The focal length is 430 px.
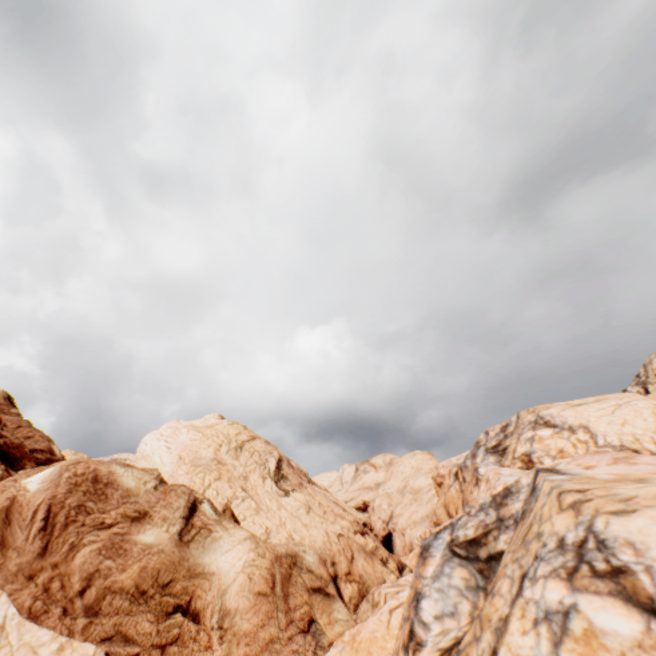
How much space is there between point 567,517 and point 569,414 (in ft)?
82.3

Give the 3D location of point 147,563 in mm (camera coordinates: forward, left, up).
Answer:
(18933, 8493, -11083)

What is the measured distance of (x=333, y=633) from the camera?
67.1ft

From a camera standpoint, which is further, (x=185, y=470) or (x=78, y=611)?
(x=185, y=470)

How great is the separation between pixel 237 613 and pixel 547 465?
16.0 metres

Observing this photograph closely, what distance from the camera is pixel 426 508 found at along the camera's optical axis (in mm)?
57471

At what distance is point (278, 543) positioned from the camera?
2326 cm

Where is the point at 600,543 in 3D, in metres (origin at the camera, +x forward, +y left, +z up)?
(6.15, -3.72, -3.00)

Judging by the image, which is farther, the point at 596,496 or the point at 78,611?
the point at 78,611

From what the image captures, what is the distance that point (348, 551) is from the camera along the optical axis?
26.8 metres

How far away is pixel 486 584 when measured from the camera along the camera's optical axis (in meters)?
9.09

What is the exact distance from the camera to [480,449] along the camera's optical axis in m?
36.6

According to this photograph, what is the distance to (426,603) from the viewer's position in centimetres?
907

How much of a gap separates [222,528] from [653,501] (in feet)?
65.8

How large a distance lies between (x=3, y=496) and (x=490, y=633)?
896 inches

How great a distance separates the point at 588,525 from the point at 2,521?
23299 mm

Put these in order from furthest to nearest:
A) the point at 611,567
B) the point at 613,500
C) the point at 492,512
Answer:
the point at 492,512
the point at 613,500
the point at 611,567

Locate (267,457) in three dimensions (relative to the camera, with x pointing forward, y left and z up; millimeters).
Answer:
(31033, 4594, -9754)

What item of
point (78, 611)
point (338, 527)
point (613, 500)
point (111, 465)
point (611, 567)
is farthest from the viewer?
point (338, 527)

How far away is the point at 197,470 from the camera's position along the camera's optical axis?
30.1 m

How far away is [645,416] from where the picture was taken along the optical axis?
26618 millimetres

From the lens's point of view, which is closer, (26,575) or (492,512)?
(492,512)

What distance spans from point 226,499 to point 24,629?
527 inches
